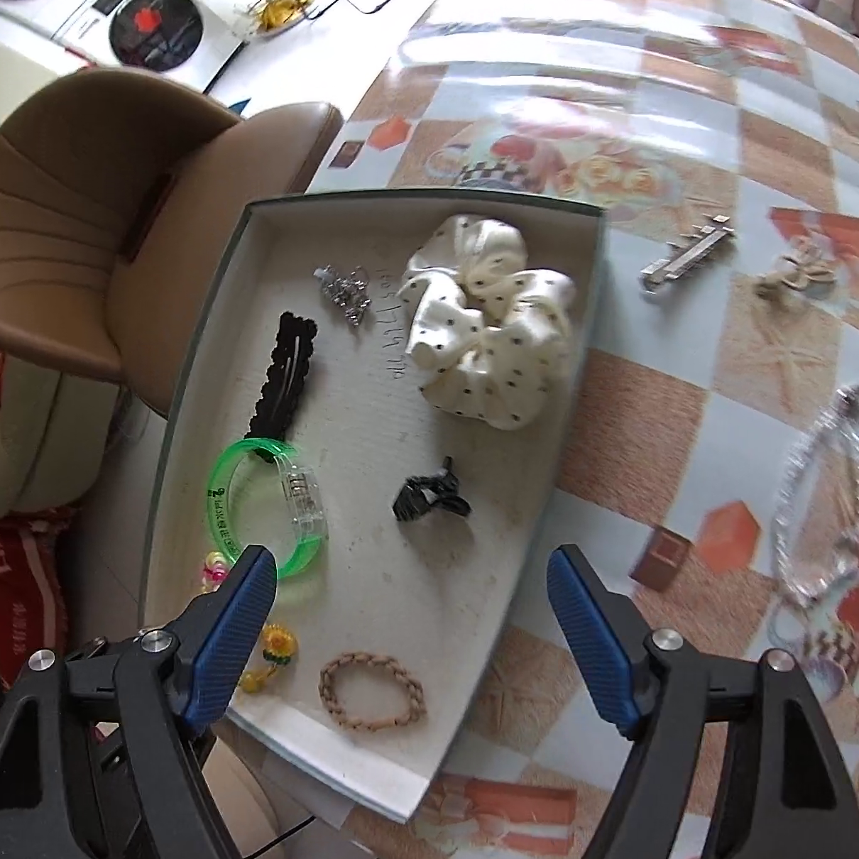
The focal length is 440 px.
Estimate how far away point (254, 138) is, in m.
0.493
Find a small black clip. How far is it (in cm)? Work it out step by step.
Location: (423, 494)
Endpoints: (393, 511), (459, 485)
Size in the image = sqrt((459 - 393)**2 + (511 - 485)**2) = 71 px
Real size ~ 3.2 cm
Depth = focal length * real size / size in the image = 440 * 3.2 / 71 = 19.8 cm
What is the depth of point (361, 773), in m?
0.180
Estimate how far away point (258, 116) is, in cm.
50.7
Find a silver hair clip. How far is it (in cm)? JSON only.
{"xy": [344, 292], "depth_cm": 22.5}
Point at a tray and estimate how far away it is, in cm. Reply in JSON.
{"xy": [423, 593], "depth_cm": 19.4}
